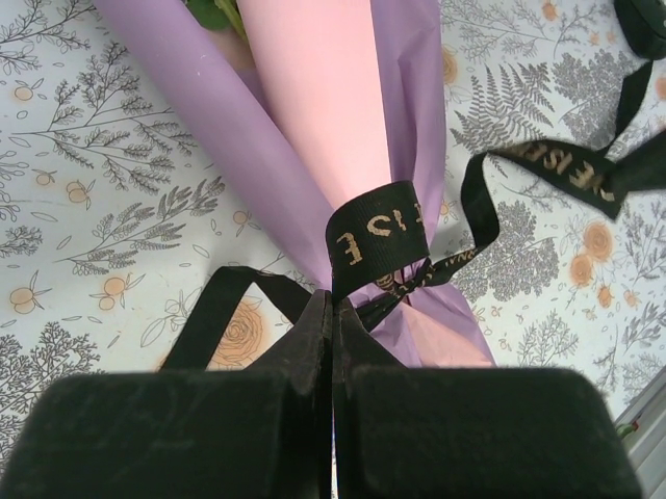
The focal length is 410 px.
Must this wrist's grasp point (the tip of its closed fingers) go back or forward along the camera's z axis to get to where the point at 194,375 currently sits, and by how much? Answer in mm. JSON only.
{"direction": "back", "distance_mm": 115}

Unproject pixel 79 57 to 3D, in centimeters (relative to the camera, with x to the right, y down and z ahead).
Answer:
(-16.1, -12.4, 26.0)

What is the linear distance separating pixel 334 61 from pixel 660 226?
0.428m

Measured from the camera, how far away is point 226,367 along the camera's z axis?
26.5cm

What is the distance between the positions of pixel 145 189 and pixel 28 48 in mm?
110

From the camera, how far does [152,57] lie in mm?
224

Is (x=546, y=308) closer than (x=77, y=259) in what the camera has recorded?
No

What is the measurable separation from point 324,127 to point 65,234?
16.9cm

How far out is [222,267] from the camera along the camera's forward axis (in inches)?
10.74

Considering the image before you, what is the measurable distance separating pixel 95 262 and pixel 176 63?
127mm

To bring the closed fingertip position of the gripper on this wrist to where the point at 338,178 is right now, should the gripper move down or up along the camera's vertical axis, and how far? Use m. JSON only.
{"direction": "up", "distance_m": 0.063}

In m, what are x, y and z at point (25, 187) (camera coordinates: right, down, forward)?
(-0.180, -0.037, 0.240)

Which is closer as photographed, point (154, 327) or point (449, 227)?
point (154, 327)

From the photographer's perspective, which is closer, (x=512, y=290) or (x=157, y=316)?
(x=157, y=316)

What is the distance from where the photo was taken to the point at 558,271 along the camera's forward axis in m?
0.381

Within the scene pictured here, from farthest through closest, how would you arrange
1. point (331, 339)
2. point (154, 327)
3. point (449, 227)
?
point (449, 227) > point (154, 327) > point (331, 339)

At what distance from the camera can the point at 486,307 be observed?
0.345m

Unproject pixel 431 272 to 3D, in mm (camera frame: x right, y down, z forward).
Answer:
(70, 15, 278)

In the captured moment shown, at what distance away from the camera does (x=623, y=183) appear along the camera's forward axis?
0.631ft

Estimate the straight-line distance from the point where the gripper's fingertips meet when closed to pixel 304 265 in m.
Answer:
0.105

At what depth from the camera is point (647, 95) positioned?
1.546ft

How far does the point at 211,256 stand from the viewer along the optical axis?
0.893 ft

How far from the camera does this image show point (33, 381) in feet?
0.747

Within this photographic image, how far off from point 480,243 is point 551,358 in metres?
0.127

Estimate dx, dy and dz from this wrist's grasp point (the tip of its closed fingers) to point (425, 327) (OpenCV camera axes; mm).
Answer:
(60, 31, 112)

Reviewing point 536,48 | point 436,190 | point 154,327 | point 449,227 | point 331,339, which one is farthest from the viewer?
point 536,48

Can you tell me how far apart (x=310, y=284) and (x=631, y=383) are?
0.342m
